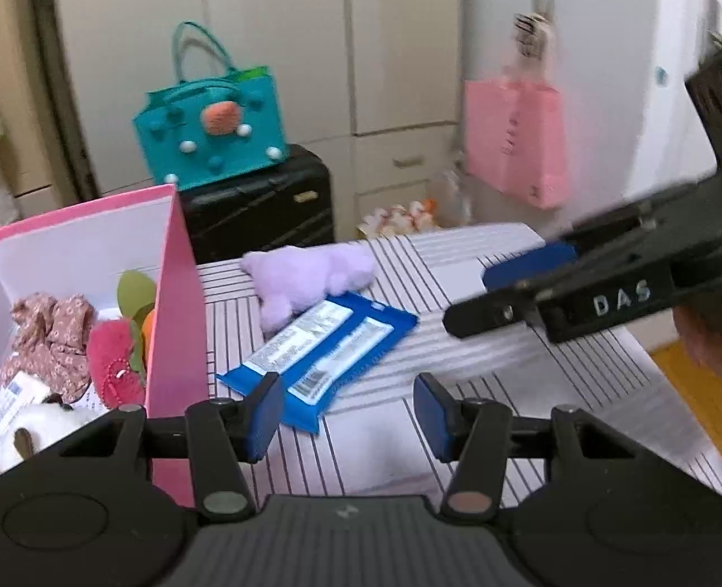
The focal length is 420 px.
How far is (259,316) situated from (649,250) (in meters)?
0.29

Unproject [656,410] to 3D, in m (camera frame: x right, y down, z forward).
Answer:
(0.228, 0.091, 0.251)

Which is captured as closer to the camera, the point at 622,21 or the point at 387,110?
the point at 622,21

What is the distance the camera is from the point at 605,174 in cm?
71.4

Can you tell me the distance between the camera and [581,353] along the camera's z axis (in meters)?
0.30

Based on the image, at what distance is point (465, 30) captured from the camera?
101.1cm

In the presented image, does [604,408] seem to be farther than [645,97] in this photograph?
No

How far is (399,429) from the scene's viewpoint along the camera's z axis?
10.13 inches

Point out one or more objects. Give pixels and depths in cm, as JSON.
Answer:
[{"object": "pink bag", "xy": [516, 141], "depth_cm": 86.3}, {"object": "striped table", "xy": [535, 387], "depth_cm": 28.0}, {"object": "white plush", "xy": [44, 432], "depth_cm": 15.9}, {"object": "floral cloth", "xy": [53, 339], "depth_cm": 26.6}, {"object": "blue tissue pack", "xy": [323, 353], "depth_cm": 28.3}, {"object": "purple plush", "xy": [307, 275], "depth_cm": 32.8}]

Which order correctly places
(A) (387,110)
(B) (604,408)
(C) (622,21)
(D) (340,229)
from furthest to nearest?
(D) (340,229), (A) (387,110), (C) (622,21), (B) (604,408)

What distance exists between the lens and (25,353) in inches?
9.95

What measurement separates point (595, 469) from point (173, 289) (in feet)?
0.74

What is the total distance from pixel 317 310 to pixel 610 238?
0.708 feet

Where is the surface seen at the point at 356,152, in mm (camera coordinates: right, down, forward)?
(-10, -398, 1135)

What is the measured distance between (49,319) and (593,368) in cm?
44.2

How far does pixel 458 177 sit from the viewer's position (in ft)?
3.92

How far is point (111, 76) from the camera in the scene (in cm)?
73.6

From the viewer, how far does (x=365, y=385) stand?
0.29 meters
